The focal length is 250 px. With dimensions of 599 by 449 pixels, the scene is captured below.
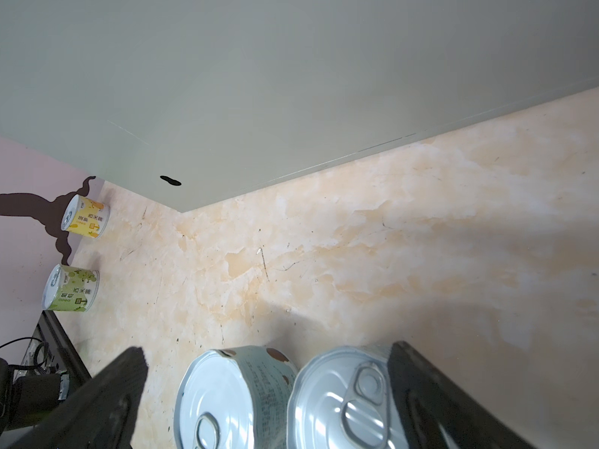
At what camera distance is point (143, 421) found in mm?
276

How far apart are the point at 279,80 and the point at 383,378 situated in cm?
15.8

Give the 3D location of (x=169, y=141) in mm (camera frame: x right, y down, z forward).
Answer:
(-113, -67, 202)

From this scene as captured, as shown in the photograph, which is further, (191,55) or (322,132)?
(322,132)

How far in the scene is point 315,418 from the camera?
0.432 ft

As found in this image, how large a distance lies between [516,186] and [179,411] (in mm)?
261

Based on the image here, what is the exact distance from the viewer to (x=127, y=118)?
0.573 feet

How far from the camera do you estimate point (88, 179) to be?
611 mm

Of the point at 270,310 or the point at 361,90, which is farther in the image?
the point at 270,310

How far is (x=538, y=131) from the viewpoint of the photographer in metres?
0.174

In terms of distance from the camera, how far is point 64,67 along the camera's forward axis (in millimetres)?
135

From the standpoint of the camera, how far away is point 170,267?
12.97 inches

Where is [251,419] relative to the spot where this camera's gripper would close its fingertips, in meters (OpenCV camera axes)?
(-0.014, 0.057, 0.050)

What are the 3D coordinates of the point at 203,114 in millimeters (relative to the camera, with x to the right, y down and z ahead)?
(-71, -76, 175)

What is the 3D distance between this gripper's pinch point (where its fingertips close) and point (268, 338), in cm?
14.0

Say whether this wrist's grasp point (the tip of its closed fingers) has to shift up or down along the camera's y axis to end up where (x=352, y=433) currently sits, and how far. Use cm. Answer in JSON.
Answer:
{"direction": "down", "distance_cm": 4.2}

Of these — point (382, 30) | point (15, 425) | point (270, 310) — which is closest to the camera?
point (382, 30)

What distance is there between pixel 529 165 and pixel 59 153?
377 mm

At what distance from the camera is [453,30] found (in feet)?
0.428

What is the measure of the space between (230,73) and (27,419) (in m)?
0.504

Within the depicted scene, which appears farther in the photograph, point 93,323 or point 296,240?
point 93,323

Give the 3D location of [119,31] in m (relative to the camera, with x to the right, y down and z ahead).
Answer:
(-0.096, -0.096, 0.118)

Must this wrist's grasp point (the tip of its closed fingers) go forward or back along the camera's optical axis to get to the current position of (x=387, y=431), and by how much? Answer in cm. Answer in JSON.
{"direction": "forward", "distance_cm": 2.1}

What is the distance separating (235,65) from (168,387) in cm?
30.7

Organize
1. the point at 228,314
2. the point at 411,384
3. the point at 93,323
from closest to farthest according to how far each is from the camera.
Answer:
1. the point at 411,384
2. the point at 228,314
3. the point at 93,323

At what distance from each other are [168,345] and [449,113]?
0.344 m

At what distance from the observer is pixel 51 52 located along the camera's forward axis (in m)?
0.125
